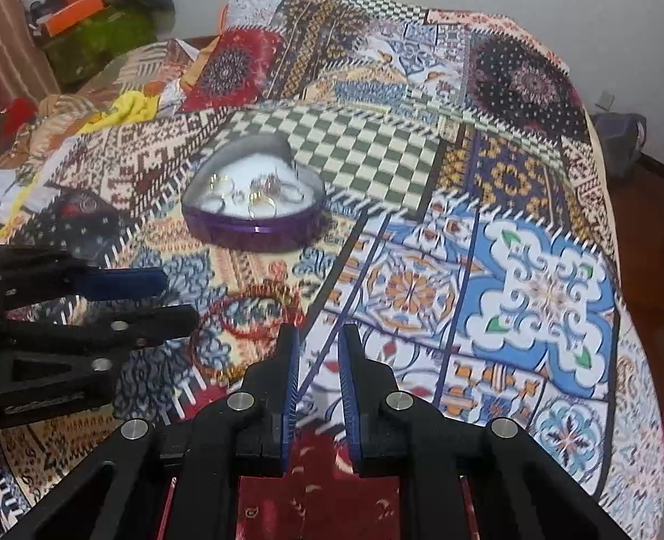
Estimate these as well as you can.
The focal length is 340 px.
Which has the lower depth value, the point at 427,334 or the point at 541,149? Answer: the point at 427,334
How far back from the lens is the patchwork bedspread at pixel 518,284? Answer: approximately 21.7 cm
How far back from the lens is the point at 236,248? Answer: approximately 23.1 cm
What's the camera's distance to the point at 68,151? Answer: approximately 33.7 cm
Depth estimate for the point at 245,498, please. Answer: approximately 11.9 cm
